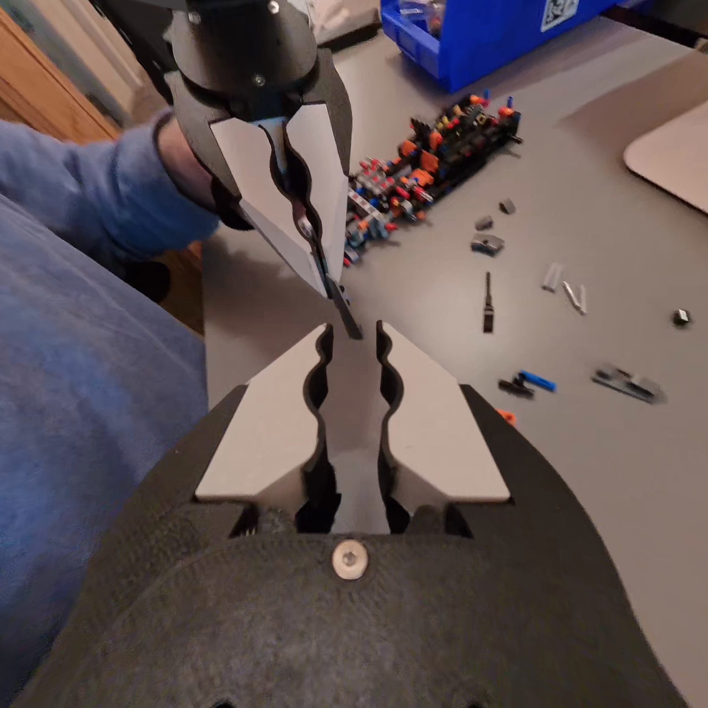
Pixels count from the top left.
What is the depth value of the spot at (531, 80)?
13.9 inches
What is the true 3D distance from the spot at (523, 316) to the spot at (28, 476)?
13.3 inches
Estimate the distance from the camera to the spot at (27, 403).
6.9 inches
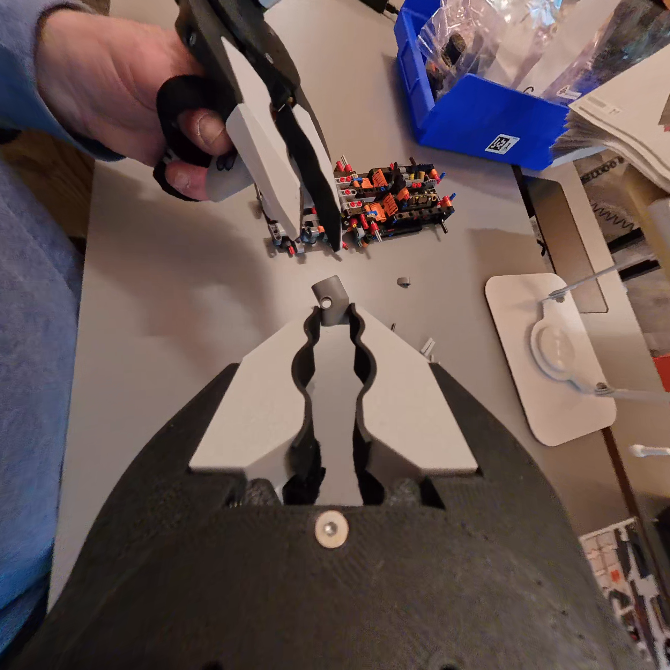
What is the depth value of the spot at (484, 134)?
16.3 inches
What is the true 3D distance from the spot at (11, 278) to the spot at (484, 134)?
21.7 inches
Estimate the distance from the camera to the spot at (419, 289).
13.8 inches
